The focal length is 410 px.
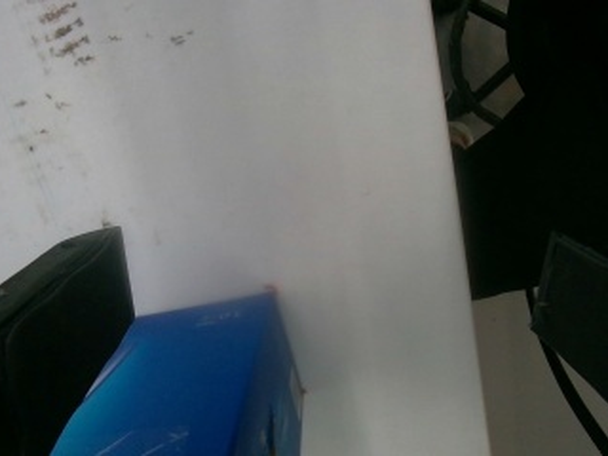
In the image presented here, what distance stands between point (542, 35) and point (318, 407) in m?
0.473

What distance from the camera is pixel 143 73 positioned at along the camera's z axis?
27.9 centimetres

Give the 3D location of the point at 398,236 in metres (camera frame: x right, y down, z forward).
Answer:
(0.069, 0.006, 0.305)

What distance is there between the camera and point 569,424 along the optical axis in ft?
3.936

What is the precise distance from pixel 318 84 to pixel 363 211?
0.094m

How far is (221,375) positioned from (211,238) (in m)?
0.116

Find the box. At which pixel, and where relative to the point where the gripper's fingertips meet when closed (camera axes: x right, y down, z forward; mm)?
(192,379), offset (-67, 76, 111)

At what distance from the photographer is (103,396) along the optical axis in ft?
0.745

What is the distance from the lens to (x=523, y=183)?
0.423m

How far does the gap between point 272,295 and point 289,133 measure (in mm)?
122

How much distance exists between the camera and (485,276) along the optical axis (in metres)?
0.453

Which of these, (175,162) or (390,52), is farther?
(175,162)

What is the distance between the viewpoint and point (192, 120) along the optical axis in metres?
0.287

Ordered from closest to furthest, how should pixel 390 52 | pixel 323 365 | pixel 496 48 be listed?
pixel 390 52 < pixel 323 365 < pixel 496 48

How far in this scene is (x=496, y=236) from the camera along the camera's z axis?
0.436 meters

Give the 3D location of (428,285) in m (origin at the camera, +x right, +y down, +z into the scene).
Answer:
(0.094, 0.044, 0.315)

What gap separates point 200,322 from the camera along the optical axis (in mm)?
295

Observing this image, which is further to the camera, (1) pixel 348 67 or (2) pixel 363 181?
(2) pixel 363 181
